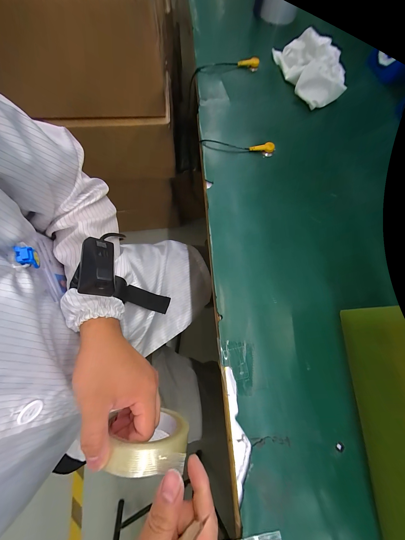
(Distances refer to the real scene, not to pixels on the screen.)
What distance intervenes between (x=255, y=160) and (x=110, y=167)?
0.538m

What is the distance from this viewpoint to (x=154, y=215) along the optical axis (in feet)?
2.978

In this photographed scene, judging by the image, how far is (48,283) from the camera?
0.228 m

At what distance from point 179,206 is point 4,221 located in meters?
0.738

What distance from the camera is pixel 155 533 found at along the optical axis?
149 mm

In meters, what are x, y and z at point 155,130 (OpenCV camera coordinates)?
(-0.135, -0.397, 0.559)

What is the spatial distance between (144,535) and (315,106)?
578 millimetres

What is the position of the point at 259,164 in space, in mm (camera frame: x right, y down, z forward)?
(93, -173, 322)

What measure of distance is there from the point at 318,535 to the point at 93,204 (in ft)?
1.515

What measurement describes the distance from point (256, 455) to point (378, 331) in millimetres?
193

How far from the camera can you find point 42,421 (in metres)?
0.201

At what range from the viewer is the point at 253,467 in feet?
0.712

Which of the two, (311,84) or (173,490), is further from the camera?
(311,84)

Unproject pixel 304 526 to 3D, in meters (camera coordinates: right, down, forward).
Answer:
(0.108, 0.272, 0.207)

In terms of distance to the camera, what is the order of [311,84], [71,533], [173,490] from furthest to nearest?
[71,533], [311,84], [173,490]

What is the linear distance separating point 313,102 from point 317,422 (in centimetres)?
48.4

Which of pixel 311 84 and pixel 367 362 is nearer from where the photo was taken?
pixel 367 362

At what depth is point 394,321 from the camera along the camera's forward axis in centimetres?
20.0

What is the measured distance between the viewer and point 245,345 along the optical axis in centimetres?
25.2

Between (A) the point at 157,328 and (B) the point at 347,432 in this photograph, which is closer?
(B) the point at 347,432

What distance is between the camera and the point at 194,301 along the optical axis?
1.461ft

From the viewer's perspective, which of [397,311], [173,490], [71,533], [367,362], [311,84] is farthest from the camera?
[71,533]

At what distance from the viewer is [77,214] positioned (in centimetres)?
25.4
